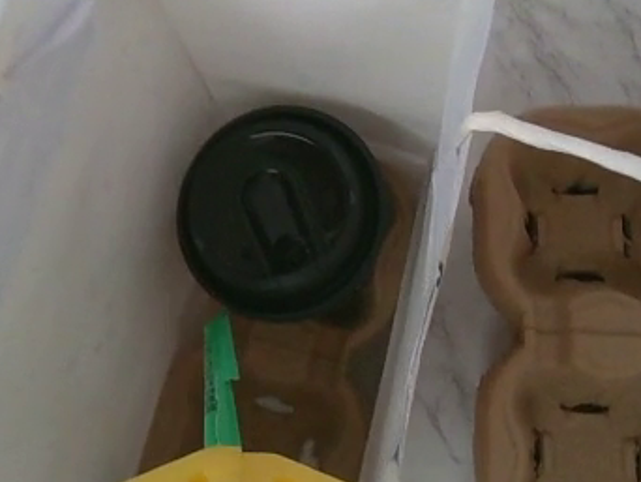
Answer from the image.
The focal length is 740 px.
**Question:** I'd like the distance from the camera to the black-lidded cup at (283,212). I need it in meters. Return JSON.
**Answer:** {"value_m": 0.291}

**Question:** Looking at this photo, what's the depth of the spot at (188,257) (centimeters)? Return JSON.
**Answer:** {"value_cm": 30.2}

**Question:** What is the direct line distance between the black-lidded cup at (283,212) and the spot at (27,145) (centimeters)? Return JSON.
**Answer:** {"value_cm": 11.2}

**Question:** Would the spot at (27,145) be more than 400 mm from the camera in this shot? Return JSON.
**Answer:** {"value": false}

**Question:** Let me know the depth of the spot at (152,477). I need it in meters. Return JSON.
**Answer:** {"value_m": 0.081}

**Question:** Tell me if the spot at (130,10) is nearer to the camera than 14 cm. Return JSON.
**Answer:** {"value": false}

